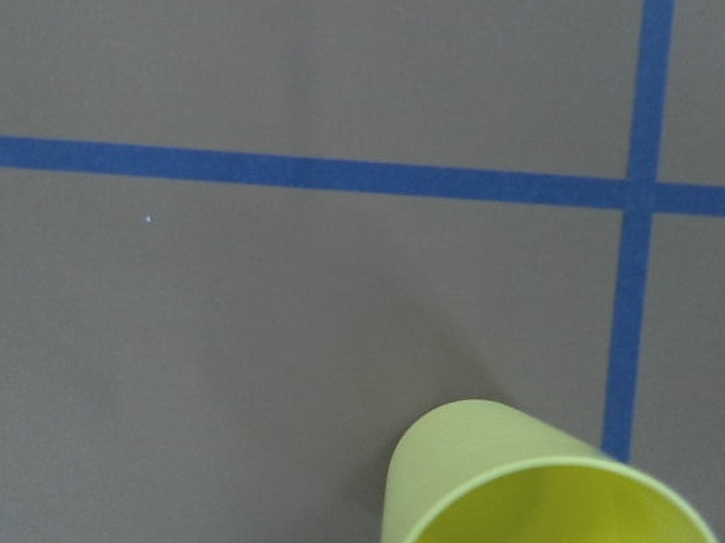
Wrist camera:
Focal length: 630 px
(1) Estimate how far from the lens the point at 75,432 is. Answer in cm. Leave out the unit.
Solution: 20.6
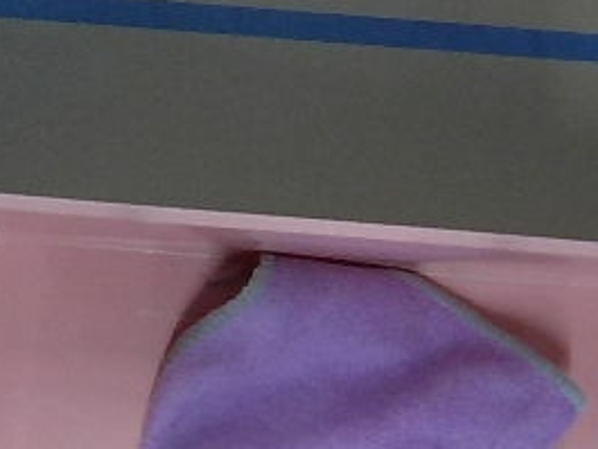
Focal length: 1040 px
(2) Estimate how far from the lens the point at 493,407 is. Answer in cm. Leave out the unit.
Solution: 36.2
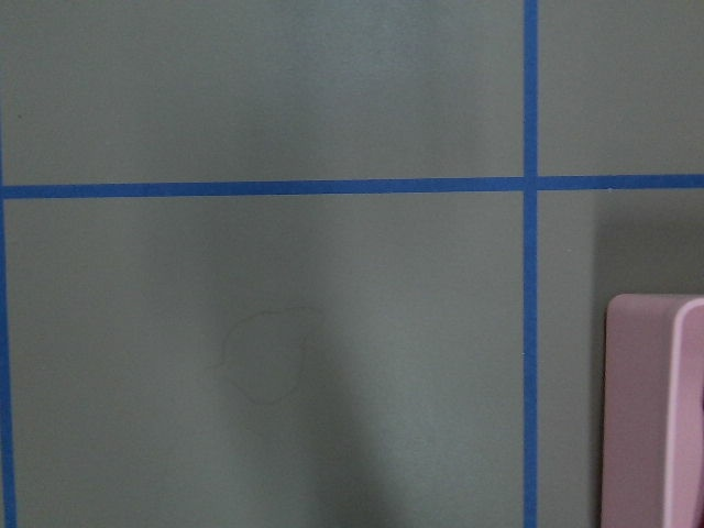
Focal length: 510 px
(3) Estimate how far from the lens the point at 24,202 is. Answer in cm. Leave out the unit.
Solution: 38.7
